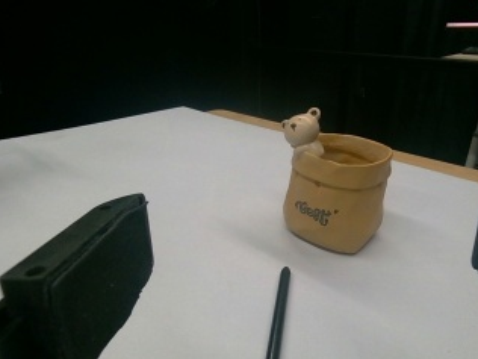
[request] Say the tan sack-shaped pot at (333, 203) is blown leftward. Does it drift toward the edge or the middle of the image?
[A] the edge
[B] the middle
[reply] [B] the middle
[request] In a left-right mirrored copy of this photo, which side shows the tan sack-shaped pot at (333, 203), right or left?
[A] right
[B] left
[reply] [B] left
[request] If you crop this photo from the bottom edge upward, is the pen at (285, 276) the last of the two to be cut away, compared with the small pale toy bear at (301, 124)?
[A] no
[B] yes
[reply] [A] no
